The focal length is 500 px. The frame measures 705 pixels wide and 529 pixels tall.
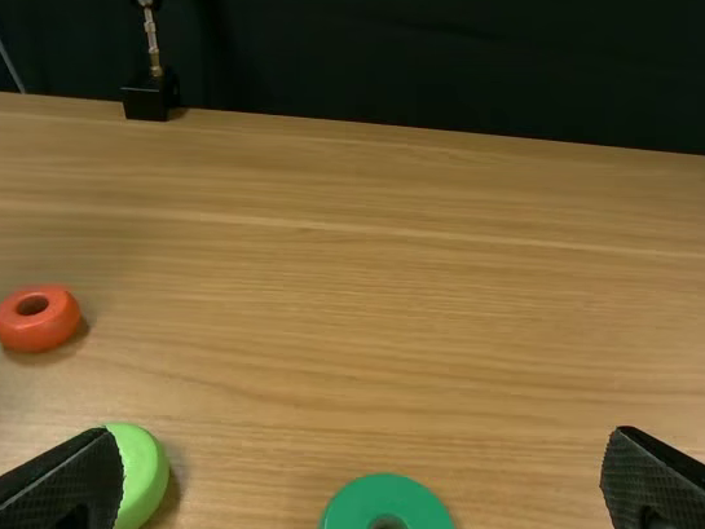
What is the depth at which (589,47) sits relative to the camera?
61.2 centimetres

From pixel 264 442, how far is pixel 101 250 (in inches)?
8.15

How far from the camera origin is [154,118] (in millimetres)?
559

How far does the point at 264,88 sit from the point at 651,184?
487mm

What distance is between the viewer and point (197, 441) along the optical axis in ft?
0.817

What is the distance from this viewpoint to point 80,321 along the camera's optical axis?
0.308m

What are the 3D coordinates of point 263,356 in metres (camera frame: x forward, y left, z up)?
(0.297, 0.053, -0.054)

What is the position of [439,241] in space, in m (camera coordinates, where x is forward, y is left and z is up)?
(0.412, -0.071, 0.019)

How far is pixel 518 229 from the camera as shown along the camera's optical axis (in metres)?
0.437

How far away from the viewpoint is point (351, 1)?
612 mm

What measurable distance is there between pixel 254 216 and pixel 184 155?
13.2 centimetres

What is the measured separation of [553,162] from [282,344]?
39.9 cm

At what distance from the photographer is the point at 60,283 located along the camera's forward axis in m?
0.335

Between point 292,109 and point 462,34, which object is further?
point 292,109

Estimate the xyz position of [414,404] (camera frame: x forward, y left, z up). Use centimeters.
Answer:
(27.8, -3.5, -7.8)

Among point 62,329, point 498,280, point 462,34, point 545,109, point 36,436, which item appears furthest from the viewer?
point 545,109

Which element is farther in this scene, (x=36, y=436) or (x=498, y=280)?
(x=498, y=280)

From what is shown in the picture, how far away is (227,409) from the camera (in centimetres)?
26.5

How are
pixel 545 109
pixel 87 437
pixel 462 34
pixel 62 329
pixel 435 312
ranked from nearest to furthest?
pixel 87 437, pixel 62 329, pixel 435 312, pixel 462 34, pixel 545 109

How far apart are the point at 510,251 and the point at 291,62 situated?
411 millimetres

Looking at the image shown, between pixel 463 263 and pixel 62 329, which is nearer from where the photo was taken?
pixel 62 329

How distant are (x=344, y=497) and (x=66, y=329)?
0.190m

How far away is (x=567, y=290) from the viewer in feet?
1.224
